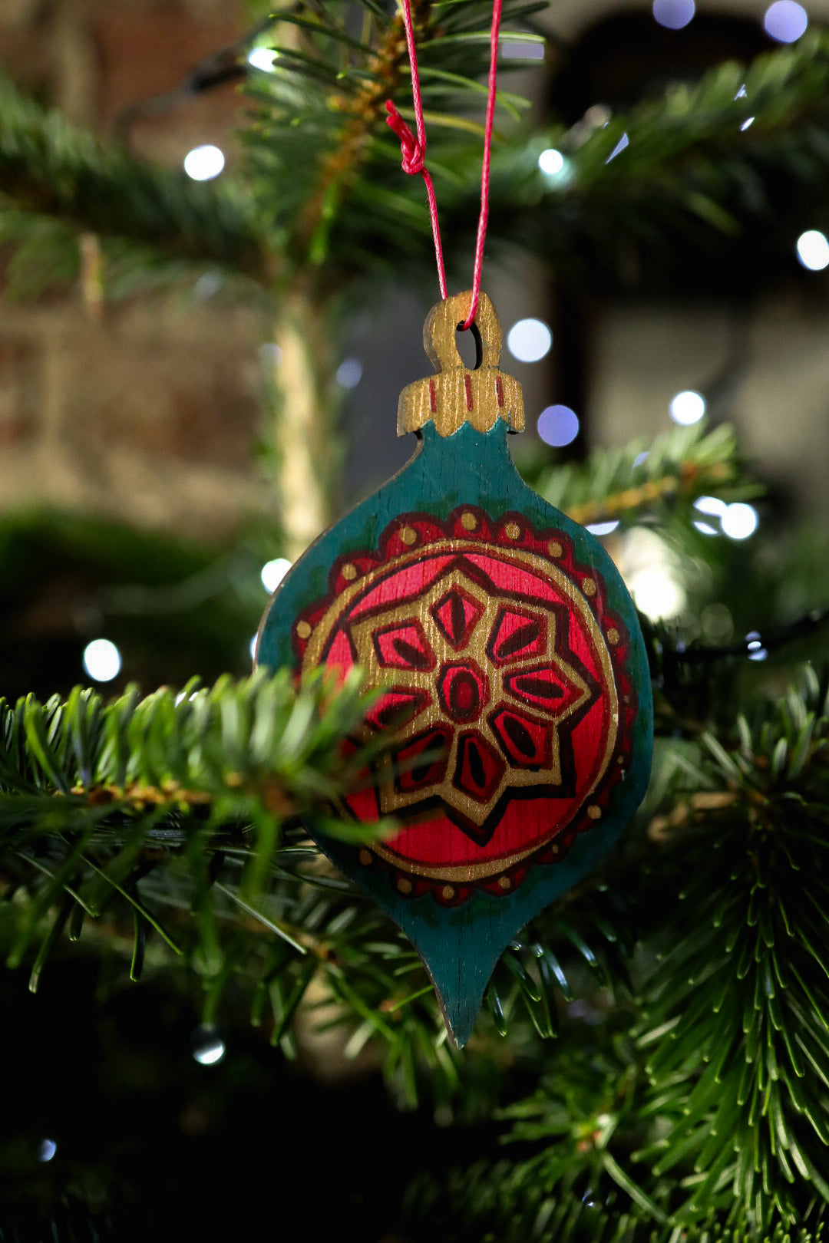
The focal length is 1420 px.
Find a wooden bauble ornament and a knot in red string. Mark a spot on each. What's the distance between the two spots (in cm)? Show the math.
Wooden bauble ornament: at (473, 673), depth ≈ 18.0 cm
Knot in red string: at (407, 142), depth ≈ 19.1 cm
Offset across the image ≈ 7.1 cm
Depth offset = 19.1 - 18.0 = 1.1 cm
Distance = √(offset across the image² + depth offset²) = √(7.1² + 1.1²) = 7.2 cm
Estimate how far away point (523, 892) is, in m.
0.181
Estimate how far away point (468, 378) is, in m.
0.192
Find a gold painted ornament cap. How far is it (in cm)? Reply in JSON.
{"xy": [457, 379], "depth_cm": 19.1}
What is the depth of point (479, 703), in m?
0.179
